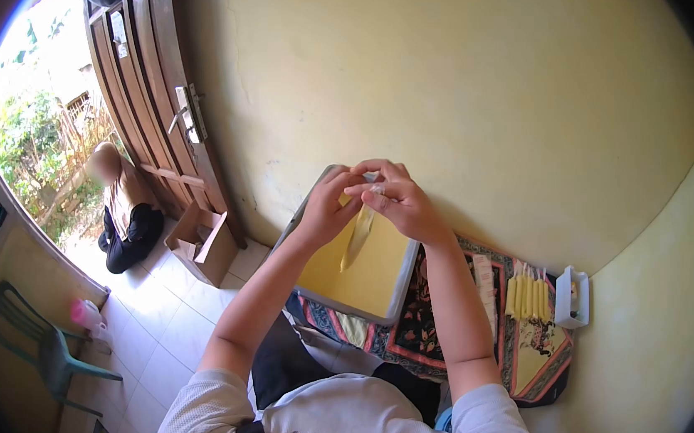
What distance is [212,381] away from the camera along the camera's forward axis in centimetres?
26.5

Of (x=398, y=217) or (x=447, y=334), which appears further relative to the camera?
(x=447, y=334)

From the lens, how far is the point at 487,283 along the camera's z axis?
66.2 cm

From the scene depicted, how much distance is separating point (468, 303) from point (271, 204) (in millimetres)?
974

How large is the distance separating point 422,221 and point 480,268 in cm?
48.4

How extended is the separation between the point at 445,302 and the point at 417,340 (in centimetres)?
25.4

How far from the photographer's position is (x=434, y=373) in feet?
1.708

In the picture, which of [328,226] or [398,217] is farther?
[328,226]

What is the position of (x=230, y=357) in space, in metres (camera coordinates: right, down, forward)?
(-0.199, 0.237, 0.354)

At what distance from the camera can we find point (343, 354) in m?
1.220

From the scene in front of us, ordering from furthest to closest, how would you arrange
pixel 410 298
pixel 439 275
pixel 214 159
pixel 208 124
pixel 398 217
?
1. pixel 214 159
2. pixel 208 124
3. pixel 410 298
4. pixel 439 275
5. pixel 398 217

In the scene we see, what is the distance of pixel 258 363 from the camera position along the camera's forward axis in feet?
1.956

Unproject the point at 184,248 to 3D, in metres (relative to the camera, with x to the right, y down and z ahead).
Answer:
(-0.779, 0.145, 1.043)

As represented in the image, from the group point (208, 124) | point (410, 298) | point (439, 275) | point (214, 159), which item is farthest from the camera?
point (214, 159)

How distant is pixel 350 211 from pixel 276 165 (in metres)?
0.637

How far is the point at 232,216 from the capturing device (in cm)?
133.4

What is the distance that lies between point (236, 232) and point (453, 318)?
130.9 centimetres

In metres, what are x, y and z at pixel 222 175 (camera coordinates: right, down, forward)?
(-0.607, -0.207, 1.138)

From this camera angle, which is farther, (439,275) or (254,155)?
(254,155)

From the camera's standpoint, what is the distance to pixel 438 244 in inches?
14.00

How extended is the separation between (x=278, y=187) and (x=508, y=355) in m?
1.034

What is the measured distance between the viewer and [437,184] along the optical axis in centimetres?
69.1

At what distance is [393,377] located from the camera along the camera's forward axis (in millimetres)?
849
